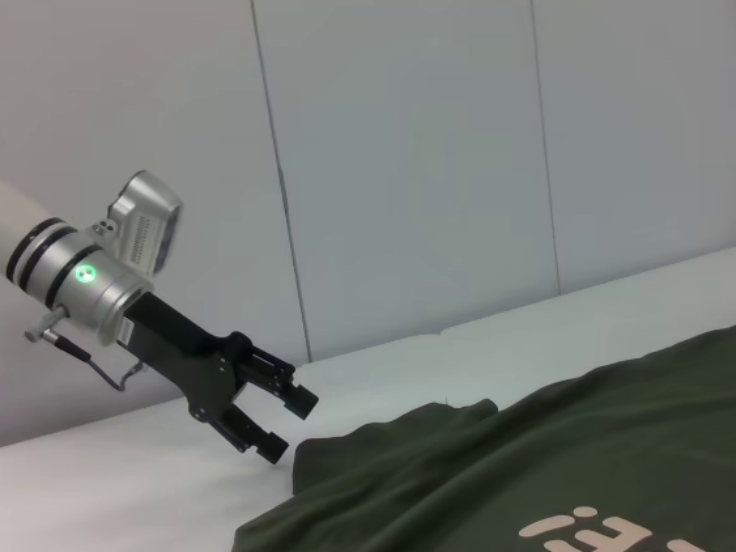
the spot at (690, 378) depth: 667 mm
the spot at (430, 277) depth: 1019 mm
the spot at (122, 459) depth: 690 mm
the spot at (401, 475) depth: 538 mm
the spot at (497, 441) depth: 584 mm
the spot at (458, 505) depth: 488 mm
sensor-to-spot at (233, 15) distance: 872 mm
